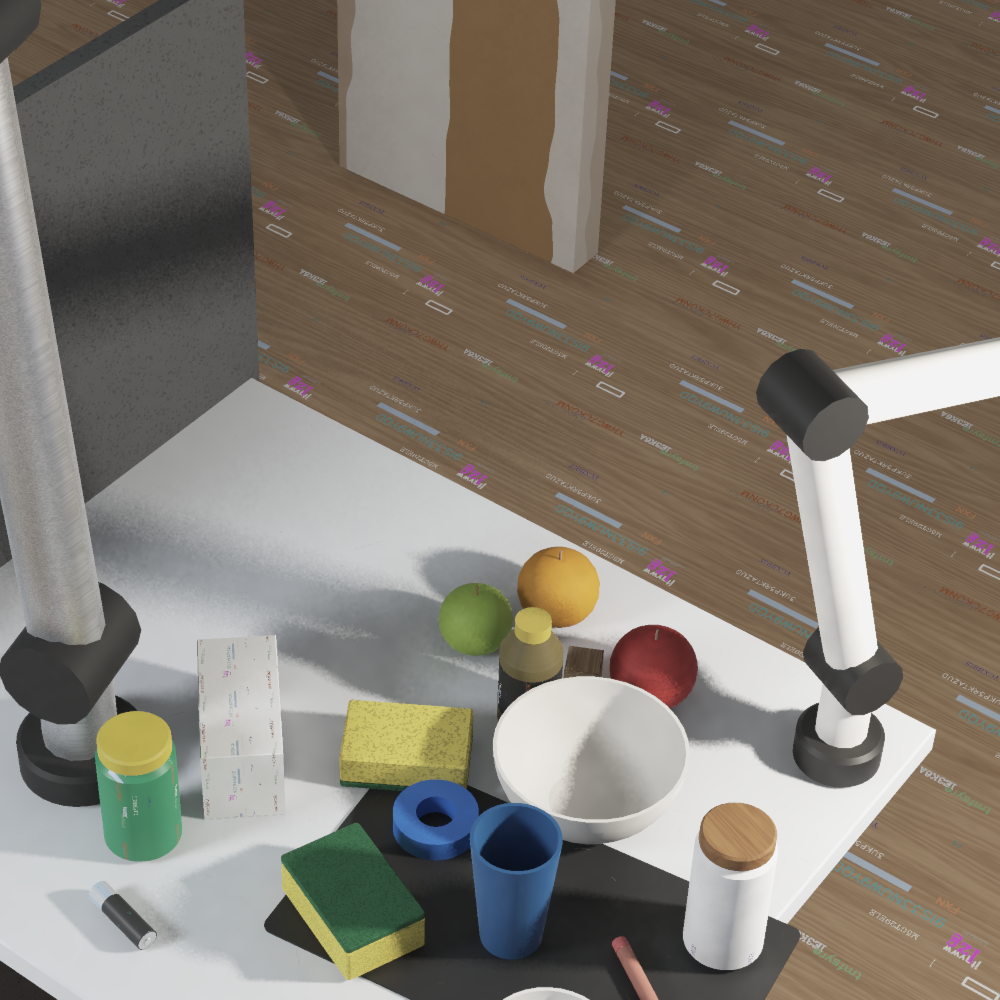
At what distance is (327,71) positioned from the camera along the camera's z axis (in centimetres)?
419.2

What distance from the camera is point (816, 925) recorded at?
2.87m

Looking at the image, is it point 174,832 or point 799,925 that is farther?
point 799,925

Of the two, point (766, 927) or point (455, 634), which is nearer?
point (766, 927)

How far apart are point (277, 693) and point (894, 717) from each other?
52.7 cm

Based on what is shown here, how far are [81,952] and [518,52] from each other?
2.00 m

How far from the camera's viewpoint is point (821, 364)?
1.77 m

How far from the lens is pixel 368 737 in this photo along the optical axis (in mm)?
2034

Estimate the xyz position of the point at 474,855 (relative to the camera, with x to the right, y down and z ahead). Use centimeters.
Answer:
(-1.9, 26.4, 184.6)

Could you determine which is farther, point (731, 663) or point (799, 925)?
point (799, 925)

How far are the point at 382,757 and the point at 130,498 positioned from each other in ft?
1.40

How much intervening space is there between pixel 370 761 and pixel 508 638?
15.2 cm

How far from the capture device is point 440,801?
2.01m

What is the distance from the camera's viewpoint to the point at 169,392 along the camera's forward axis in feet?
7.63

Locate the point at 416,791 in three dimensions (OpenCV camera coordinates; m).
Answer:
(-0.067, 0.236, 2.013)

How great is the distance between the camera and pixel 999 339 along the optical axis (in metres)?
1.87

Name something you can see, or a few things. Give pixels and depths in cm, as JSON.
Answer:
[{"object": "cup", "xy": [514, 876], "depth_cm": 183.2}, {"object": "sponge", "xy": [404, 745], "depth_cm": 202.9}]

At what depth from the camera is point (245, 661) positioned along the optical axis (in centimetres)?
204.4
